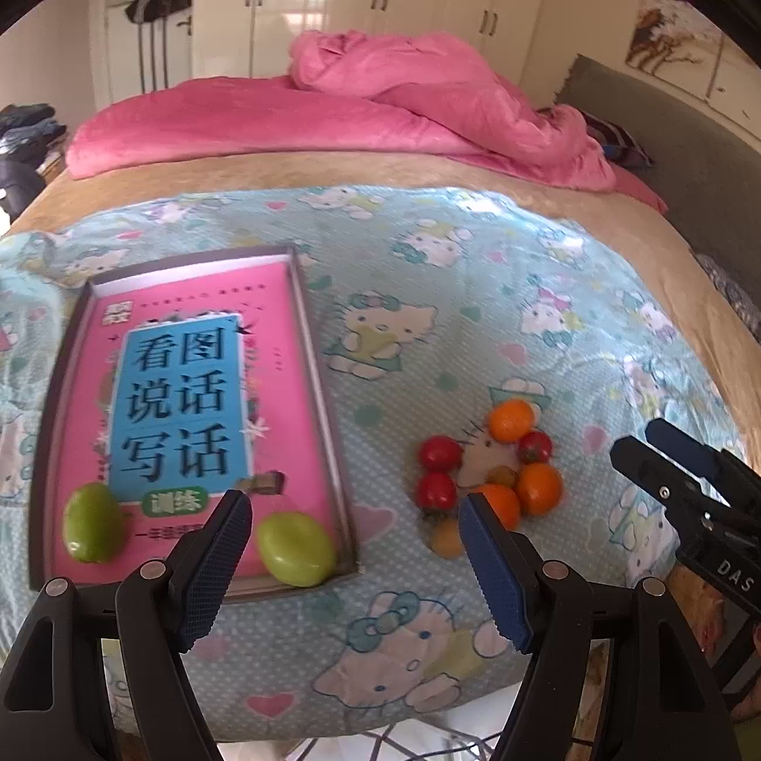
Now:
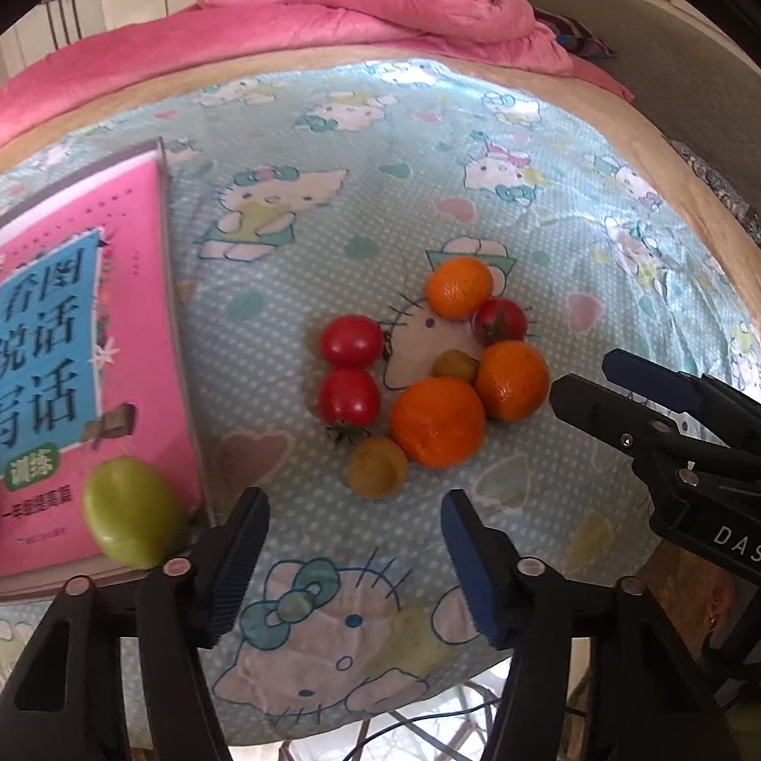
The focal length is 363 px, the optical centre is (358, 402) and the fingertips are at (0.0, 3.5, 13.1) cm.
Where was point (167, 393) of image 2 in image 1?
[312, 470]
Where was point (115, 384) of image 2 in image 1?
[266, 455]
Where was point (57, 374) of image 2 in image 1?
[207, 434]
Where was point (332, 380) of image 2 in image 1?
[425, 478]
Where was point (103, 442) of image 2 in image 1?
[255, 496]
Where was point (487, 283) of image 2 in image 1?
[530, 418]
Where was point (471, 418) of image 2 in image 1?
[511, 511]
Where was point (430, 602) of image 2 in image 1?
[473, 627]
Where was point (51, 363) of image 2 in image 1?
[201, 423]
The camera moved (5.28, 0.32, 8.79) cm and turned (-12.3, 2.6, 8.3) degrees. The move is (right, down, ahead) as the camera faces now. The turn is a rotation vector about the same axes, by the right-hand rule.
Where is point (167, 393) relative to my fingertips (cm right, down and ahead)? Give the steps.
Same point in image 1: (312, 470)
Lens distortion: too large to triangulate
Depth by eye: about 15.9 cm
Right of the camera: about -9.3 cm
Down from the camera: about -0.4 cm
Offset = (right, down, depth) - fingertips = (-9.3, -0.4, 15.9) - (0.0, 3.5, 13.1) = (-9.3, -3.9, 2.8) cm
Is that point where the fingertips would close? no
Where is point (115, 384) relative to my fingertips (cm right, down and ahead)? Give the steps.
Same point in image 1: (266, 455)
Lens distortion: too large to triangulate
Depth by eye: about 15.6 cm
Right of the camera: about -12.5 cm
Down from the camera: about -0.9 cm
Offset = (right, down, depth) - fingertips = (-12.5, -0.9, 15.6) - (0.0, 3.5, 13.1) = (-12.5, -4.4, 2.5) cm
Is that point where the fingertips would close? no
